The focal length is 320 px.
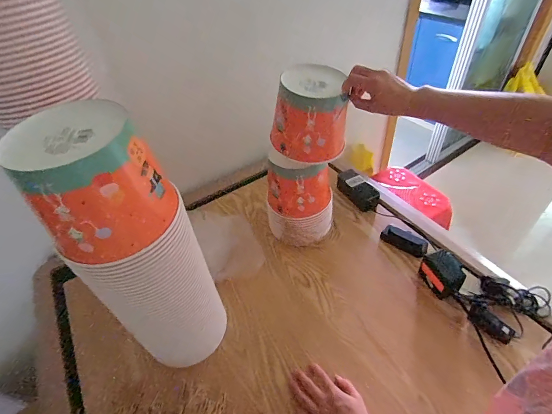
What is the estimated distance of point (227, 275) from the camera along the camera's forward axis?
0.756m

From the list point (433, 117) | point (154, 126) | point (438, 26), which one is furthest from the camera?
point (438, 26)

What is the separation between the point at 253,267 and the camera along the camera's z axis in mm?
763

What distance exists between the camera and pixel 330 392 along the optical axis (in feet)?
1.745

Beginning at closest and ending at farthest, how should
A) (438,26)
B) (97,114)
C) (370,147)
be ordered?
(97,114)
(370,147)
(438,26)

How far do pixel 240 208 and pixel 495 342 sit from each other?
0.643 m

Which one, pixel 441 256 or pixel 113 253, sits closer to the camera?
pixel 113 253

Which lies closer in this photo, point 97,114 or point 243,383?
point 97,114

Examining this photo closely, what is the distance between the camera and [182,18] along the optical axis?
3.327 ft

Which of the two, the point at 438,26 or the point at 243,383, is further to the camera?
the point at 438,26

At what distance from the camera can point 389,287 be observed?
0.706 metres

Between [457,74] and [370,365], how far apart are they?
217.8 centimetres

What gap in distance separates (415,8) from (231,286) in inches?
75.14

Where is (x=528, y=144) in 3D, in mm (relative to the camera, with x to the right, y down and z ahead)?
(336, -83, 421)

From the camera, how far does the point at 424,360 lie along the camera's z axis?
23.76 inches

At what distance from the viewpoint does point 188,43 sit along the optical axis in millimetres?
1046

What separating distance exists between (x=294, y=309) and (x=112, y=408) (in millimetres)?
379

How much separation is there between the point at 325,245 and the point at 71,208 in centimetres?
57.3

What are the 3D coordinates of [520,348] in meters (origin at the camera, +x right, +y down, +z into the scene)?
(0.456, 0.264, 0.590)

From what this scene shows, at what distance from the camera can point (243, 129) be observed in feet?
3.592

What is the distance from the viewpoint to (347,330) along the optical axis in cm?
64.7

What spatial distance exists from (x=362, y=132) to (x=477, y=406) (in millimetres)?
994

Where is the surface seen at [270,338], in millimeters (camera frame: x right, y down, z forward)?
(-12, 270, 651)
